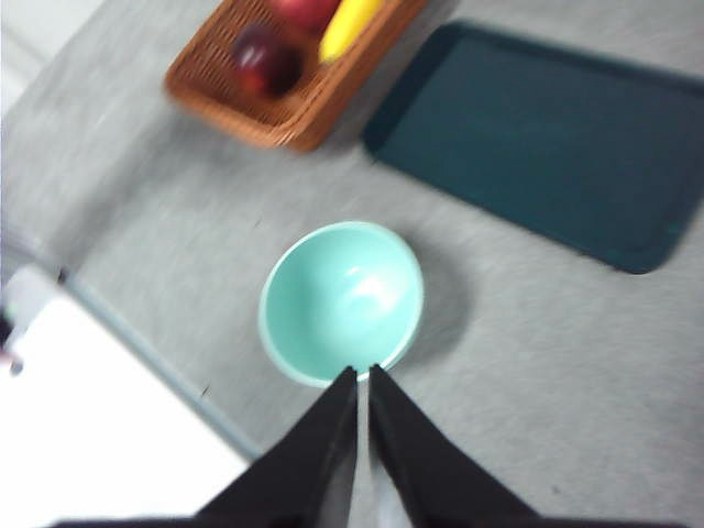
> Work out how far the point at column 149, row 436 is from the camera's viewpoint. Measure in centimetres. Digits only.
41.5
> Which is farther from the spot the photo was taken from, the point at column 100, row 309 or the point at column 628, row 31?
point at column 100, row 309
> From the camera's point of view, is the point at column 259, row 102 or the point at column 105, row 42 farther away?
point at column 105, row 42
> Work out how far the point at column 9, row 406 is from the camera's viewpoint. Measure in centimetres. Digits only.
48.0
